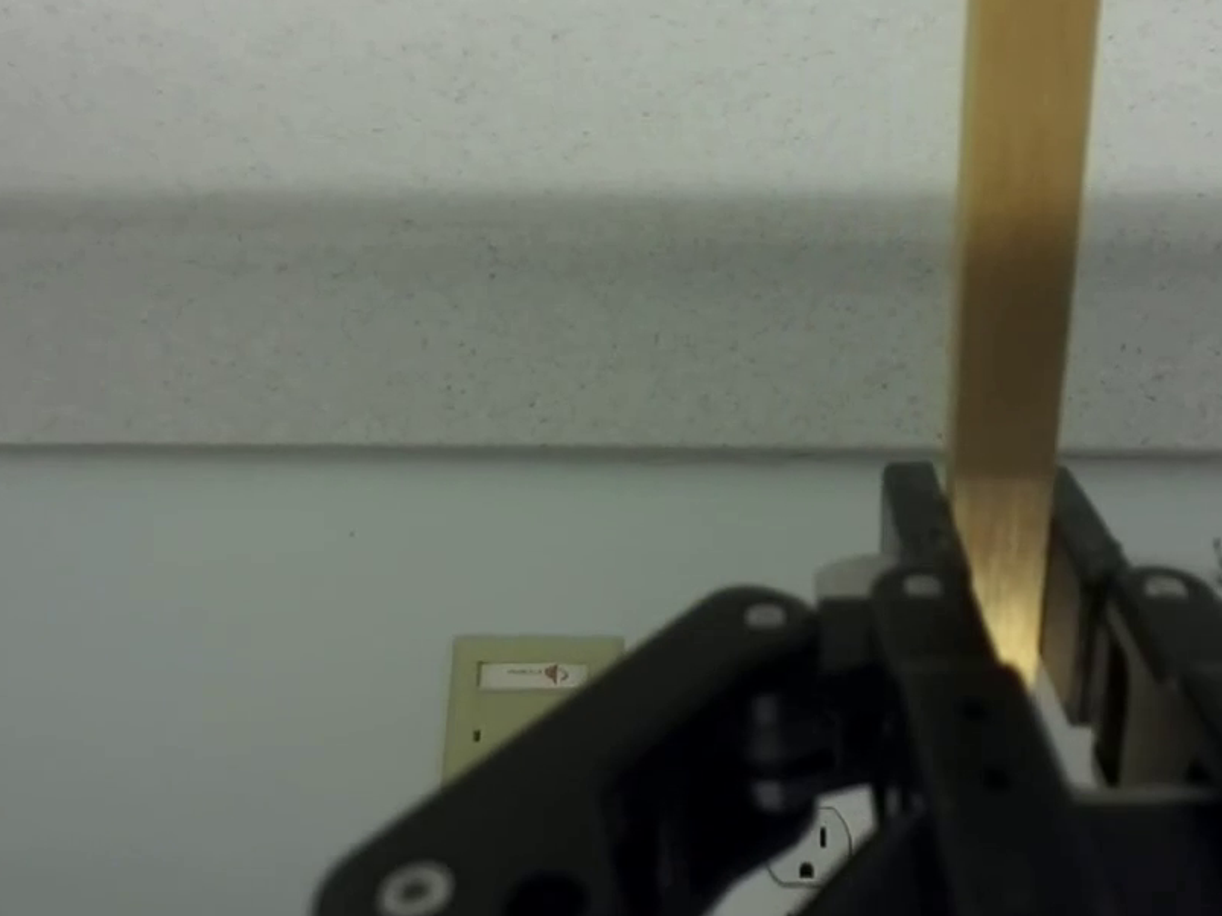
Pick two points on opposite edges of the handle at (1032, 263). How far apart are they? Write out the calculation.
Real size ≈ 1.4 cm
Edges: (956, 259), (1075, 266)
Size in pixels = √((1075 − 956)² + (266 − 259)²) = 119 px
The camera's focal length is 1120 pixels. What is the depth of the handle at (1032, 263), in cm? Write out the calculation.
Depth = focal length × real size ÷ size in pixels = 1120 × 1.4 ÷ 119 = 13.2 cm
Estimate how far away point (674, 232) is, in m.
0.487
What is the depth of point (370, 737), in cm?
46.8
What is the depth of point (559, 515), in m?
0.492
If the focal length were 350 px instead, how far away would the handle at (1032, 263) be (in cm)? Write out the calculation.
Depth = focal length × real size ÷ size in pixels = 350 × 1.4 ÷ 119 = 4.1 cm
